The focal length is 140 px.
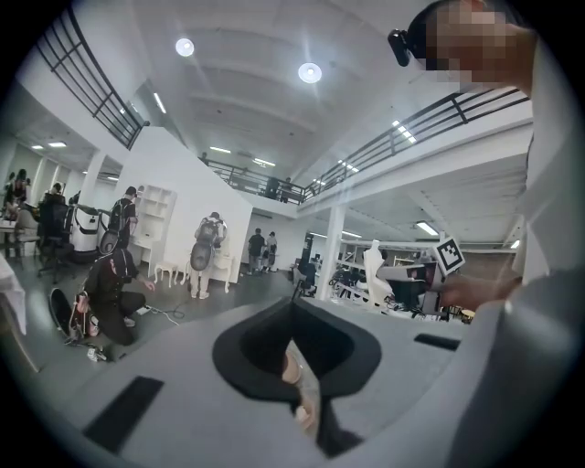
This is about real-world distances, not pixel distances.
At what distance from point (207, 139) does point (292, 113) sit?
4.619m

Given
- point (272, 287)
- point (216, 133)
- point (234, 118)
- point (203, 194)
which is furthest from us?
point (216, 133)

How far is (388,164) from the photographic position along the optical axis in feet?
5.749

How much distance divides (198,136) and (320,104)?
5841mm

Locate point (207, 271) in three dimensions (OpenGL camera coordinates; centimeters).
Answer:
(-151.6, -73.0, -225.0)

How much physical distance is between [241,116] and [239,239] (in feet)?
16.521

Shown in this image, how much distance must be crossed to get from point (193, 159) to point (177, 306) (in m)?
3.180

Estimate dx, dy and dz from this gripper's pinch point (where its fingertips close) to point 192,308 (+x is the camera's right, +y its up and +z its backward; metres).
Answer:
(-1.533, -1.147, -1.594)

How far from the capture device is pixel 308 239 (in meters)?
5.948

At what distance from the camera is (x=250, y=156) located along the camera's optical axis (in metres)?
6.907

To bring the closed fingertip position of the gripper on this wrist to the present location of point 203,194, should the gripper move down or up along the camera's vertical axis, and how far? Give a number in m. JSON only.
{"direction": "up", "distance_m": 0.919}

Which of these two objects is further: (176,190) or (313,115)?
(313,115)

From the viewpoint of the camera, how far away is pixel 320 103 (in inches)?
137.06

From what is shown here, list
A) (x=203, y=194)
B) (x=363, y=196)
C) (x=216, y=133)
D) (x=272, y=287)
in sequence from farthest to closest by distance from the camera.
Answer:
(x=216, y=133) → (x=272, y=287) → (x=203, y=194) → (x=363, y=196)

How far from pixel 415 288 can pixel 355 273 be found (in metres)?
2.553

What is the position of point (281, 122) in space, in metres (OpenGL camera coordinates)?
(-0.357, 4.251, -4.604)

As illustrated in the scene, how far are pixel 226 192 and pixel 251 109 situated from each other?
149.59 inches

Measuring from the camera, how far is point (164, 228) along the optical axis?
2.418 meters

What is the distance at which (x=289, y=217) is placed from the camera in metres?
5.194

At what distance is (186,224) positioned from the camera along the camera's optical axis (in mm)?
2715

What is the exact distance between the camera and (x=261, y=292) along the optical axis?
3216mm

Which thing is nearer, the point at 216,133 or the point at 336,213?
the point at 336,213

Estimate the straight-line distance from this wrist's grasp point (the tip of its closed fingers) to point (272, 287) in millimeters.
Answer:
3987

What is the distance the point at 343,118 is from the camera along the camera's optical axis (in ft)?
11.964

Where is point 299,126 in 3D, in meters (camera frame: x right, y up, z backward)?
(0.320, 4.057, -4.603)

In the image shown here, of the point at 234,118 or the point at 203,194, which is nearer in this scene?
the point at 203,194

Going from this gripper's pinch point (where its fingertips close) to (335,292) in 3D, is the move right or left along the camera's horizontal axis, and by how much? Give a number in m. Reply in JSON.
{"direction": "right", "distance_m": 1.011}
